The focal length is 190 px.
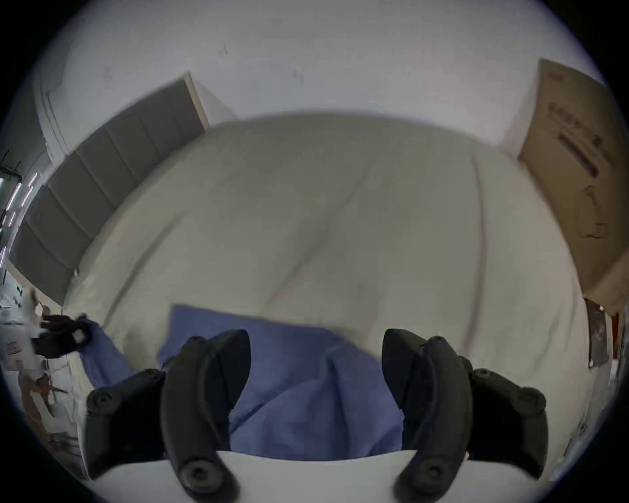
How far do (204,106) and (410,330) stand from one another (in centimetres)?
121.7

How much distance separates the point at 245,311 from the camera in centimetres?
19.2

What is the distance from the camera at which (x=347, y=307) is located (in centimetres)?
18.3

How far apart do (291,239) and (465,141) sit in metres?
0.61

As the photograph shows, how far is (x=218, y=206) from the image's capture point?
309 mm

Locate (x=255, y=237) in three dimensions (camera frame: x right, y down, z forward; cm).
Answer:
(-8.2, -2.0, 25.3)

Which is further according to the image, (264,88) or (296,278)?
(264,88)

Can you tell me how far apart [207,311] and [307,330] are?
12.3cm

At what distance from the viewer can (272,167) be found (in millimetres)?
360

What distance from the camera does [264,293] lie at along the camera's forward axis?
0.664 ft

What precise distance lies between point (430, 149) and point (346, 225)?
0.34 metres

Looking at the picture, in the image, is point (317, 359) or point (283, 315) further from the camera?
point (283, 315)

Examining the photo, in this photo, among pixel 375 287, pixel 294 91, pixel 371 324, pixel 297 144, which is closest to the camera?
pixel 371 324

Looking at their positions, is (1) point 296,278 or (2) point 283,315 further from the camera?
(1) point 296,278

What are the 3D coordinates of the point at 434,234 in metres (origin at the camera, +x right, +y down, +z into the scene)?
(0.159, -0.022, 0.219)

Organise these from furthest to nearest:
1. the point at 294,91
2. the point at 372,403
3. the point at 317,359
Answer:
the point at 294,91 → the point at 317,359 → the point at 372,403

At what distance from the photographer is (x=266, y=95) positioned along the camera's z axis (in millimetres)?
614

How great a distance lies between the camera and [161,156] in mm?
599

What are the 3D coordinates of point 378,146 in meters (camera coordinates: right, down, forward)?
(0.145, -0.238, 0.371)

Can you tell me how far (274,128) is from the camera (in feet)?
1.72

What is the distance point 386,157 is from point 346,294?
0.984 ft

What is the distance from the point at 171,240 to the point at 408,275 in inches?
14.82

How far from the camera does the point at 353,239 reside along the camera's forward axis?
22.9 cm
